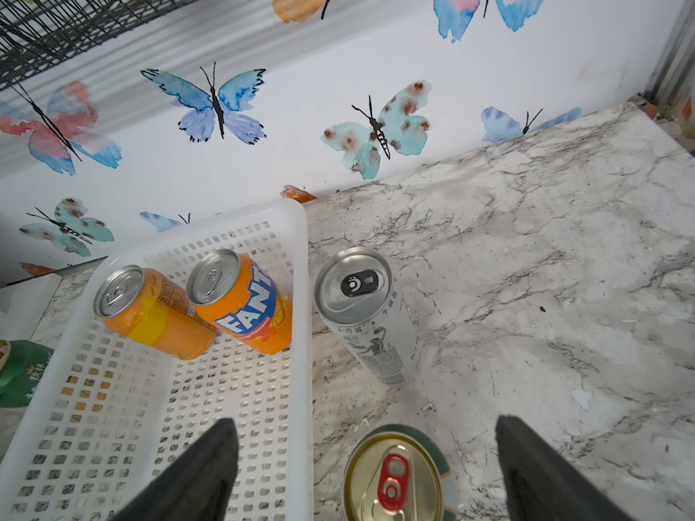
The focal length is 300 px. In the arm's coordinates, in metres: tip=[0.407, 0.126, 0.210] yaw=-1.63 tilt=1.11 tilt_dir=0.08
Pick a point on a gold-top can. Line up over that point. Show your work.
Gold-top can: at (392, 483)
Spot straight below the gripper: (403, 464)
Offset right in the image ≈ -0.007 m
Offset up in the image ≈ -0.008 m
Image right, in the arm's axes = (cos(yaw), sin(yaw)) = (cos(-1.63), sin(-1.63)) = (-0.059, -0.998)
Image up, in the arm's axes = (-sin(yaw), cos(yaw)) = (0.998, -0.059)
Move = offset right × image right + offset up × image up = -0.007 × (-0.059, -0.998) + (-0.008) × (0.998, -0.059) = (-0.008, 0.007) m
Target = tip + move = (0.407, 0.126) + (-0.008, 0.007) = (0.399, 0.133) m
Length of the move = √((-0.008)² + 0.007²) = 0.011 m
Already lined up (within 0.02 m)? 0.011 < 0.02, so yes
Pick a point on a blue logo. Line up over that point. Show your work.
Blue logo: at (248, 311)
Spot straight below the gripper: (403, 464)
Offset right in the image ≈ -0.133 m
Offset up in the image ≈ 0.110 m
Image right, in the arm's axes = (cos(yaw), sin(yaw)) = (cos(-1.63), sin(-1.63)) = (-0.059, -0.998)
Image up, in the arm's axes = (-sin(yaw), cos(yaw)) = (0.998, -0.059)
Move = offset right × image right + offset up × image up = -0.133 × (-0.059, -0.998) + 0.110 × (0.998, -0.059) = (0.118, 0.126) m
Target = tip + move = (0.407, 0.126) + (0.118, 0.126) = (0.525, 0.252) m
Length of the move = √(0.118² + 0.126²) = 0.173 m
Already lined up (within 0.02 m)? 0.173 ≥ 0.02, so no
